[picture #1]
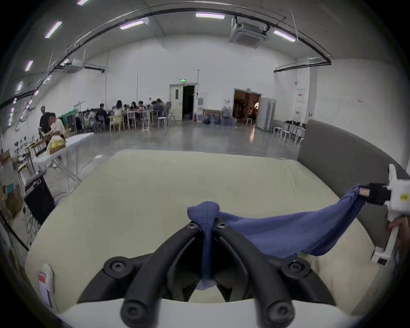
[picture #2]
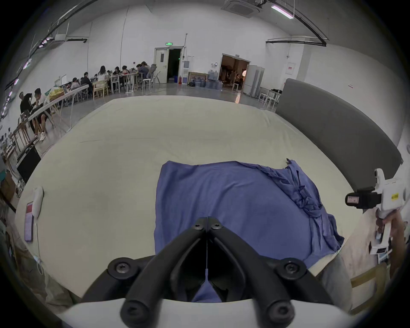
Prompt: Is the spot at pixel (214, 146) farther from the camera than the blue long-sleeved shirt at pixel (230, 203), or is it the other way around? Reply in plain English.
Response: In this photo, of the spot at pixel (214, 146) and the blue long-sleeved shirt at pixel (230, 203), the more distant one is the spot at pixel (214, 146).

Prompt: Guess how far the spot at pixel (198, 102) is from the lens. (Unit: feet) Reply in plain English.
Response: The spot at pixel (198, 102) appears at a camera distance of 3.2 feet.

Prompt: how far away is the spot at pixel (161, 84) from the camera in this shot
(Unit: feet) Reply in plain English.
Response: The spot at pixel (161, 84) sits 16.5 feet from the camera.

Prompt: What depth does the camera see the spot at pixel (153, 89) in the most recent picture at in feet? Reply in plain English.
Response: The photo places the spot at pixel (153, 89) in the most recent picture at a depth of 12.7 feet.

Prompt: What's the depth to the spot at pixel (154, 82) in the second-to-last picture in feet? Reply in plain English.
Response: Along the camera's viewing axis, the spot at pixel (154, 82) in the second-to-last picture is 17.3 feet out.

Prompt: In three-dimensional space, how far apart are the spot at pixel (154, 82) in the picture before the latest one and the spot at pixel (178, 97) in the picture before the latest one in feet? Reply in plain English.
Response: Taking depth into account, the spot at pixel (154, 82) in the picture before the latest one and the spot at pixel (178, 97) in the picture before the latest one are 5.2 feet apart.

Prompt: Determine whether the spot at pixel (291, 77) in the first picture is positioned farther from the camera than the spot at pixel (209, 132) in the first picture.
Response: Yep.

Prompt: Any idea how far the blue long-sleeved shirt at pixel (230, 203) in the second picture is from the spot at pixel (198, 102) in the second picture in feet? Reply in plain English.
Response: The straight-line distance between the blue long-sleeved shirt at pixel (230, 203) in the second picture and the spot at pixel (198, 102) in the second picture is 3.2 feet.

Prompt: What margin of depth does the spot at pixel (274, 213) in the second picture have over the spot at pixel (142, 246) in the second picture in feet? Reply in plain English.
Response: With the spot at pixel (142, 246) in the second picture set to zero depth, the spot at pixel (274, 213) in the second picture sits at 0.3 feet.

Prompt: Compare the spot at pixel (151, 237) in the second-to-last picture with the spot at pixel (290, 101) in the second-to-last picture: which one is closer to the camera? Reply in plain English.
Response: Looking at the spot at pixel (151, 237) in the second-to-last picture and the spot at pixel (290, 101) in the second-to-last picture, what sits nearer the lens is the spot at pixel (151, 237) in the second-to-last picture.

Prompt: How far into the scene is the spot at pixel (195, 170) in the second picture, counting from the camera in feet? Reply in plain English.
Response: Seen from the camera, the spot at pixel (195, 170) in the second picture lies at a depth of 1.2 feet.

